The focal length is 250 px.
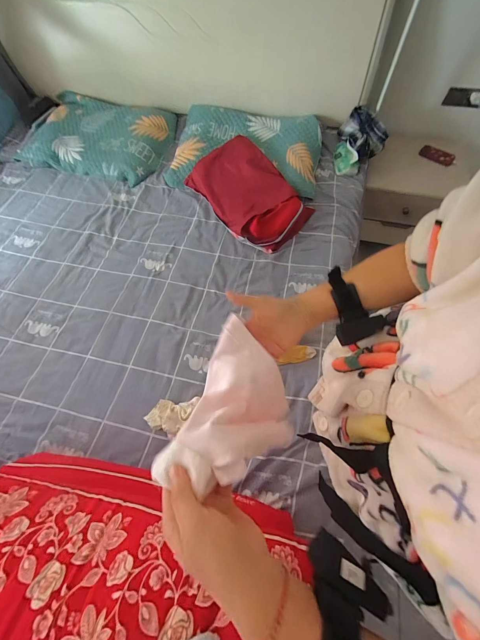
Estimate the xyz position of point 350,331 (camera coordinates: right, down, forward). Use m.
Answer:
(0.168, 0.013, 0.372)

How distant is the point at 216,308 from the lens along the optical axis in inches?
35.28

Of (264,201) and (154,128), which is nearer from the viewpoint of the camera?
(264,201)

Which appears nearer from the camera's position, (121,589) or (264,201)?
(121,589)

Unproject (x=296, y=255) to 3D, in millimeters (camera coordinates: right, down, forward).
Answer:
(221, -256, 930)

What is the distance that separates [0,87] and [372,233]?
1.97 metres

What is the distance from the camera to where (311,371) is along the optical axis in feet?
2.56

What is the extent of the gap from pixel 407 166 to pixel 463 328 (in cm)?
134.2

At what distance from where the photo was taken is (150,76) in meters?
1.23

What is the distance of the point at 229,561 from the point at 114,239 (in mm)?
1088

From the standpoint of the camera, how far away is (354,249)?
3.079 ft

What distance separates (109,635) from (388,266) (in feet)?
1.93

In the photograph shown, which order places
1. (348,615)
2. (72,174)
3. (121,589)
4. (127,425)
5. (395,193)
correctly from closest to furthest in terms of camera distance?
(348,615), (121,589), (127,425), (395,193), (72,174)

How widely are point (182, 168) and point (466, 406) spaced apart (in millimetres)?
1238

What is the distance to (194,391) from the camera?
2.668 ft

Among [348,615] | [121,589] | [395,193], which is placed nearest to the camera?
[348,615]

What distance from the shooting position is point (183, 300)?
3.084 feet

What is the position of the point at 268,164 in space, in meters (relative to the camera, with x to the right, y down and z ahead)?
(0.119, -0.647, 0.956)

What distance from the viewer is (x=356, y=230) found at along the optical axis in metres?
0.94

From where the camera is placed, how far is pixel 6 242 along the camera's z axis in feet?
3.59

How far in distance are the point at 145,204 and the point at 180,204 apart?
15.0 centimetres

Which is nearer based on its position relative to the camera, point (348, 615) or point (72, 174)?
point (348, 615)

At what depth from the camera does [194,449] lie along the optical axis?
0.28 metres
